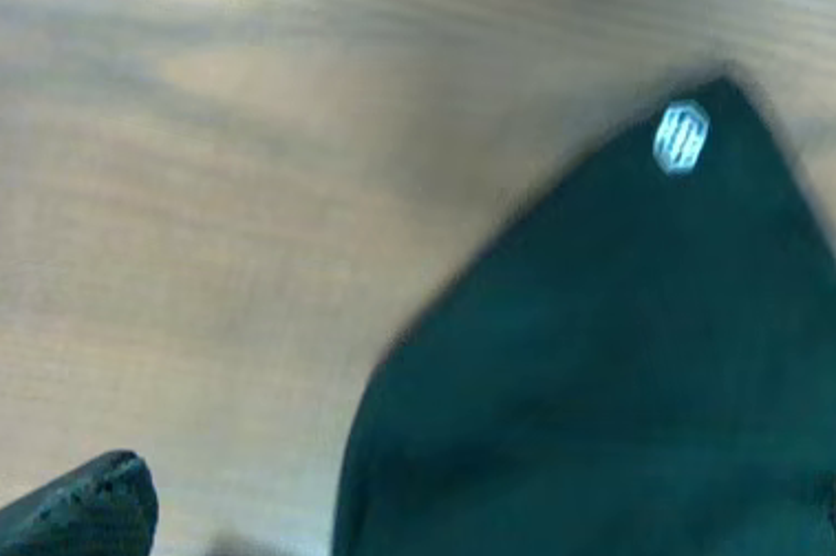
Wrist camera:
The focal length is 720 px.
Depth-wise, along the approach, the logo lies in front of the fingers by 7.5 inches.
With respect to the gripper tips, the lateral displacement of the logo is 2.8 inches right.
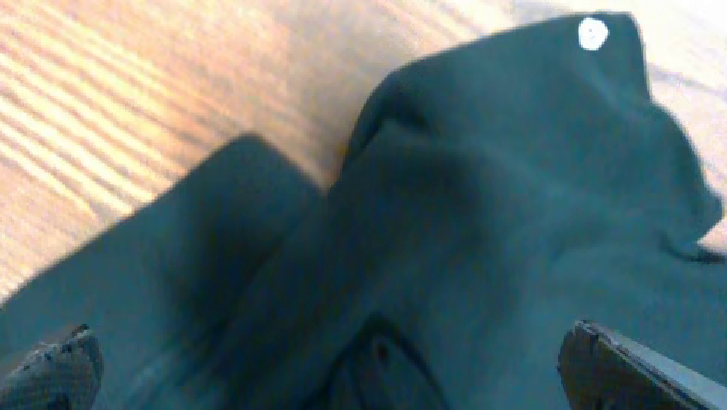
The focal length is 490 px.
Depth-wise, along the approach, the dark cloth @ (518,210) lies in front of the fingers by 6.1 inches.
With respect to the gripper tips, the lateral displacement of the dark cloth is 3.9 inches right.
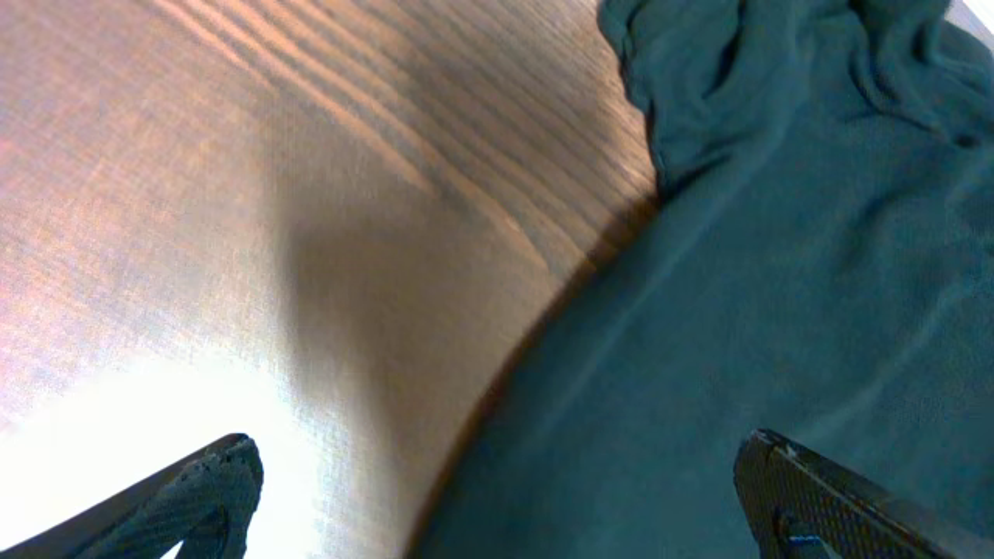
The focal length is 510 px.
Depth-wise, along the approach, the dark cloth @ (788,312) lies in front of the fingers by 7.0 inches.
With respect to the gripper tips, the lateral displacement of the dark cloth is 6.5 inches right.
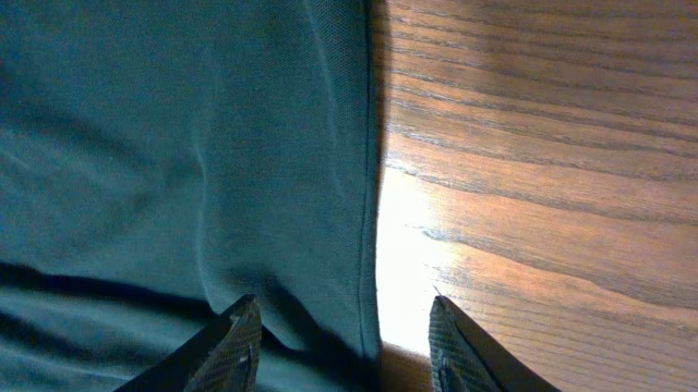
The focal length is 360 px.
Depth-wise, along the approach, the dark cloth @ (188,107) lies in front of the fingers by 4.0 inches.
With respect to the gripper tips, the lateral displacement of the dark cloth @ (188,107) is 3.0 inches left.
